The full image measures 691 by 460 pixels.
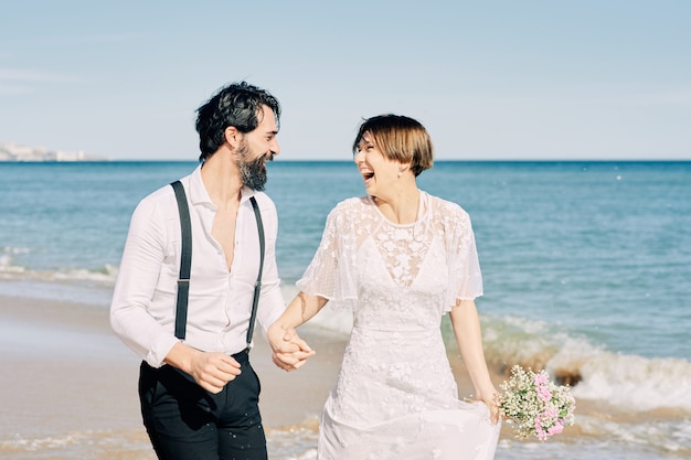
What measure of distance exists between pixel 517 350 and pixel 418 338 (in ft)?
28.9

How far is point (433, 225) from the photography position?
3.96m

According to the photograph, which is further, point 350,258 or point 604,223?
point 604,223

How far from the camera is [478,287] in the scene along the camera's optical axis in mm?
4027

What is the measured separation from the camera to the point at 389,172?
3.88 metres

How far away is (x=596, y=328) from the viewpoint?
14.7 m

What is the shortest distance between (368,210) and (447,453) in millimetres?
1058

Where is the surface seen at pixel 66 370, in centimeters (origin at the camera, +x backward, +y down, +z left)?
(-960, 143, 285)

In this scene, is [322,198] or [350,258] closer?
[350,258]

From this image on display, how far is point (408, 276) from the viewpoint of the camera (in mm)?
3883

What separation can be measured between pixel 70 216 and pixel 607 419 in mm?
33616

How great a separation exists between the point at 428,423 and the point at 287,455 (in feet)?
11.6

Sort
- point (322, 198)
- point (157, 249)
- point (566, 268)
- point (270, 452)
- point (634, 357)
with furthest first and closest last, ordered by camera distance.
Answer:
1. point (322, 198)
2. point (566, 268)
3. point (634, 357)
4. point (270, 452)
5. point (157, 249)

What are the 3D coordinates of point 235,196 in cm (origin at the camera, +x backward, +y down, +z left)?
(-376, -13, 44)

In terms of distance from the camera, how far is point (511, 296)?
17828 millimetres

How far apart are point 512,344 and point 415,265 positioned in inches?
360

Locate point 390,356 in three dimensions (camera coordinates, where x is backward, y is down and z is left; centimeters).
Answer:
(-387, 52, -18)

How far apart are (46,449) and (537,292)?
1282 centimetres

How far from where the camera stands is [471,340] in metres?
3.95

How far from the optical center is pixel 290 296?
16.6m

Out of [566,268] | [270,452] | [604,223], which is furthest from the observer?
[604,223]

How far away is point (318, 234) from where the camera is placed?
104 feet

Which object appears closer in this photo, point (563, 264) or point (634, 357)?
point (634, 357)
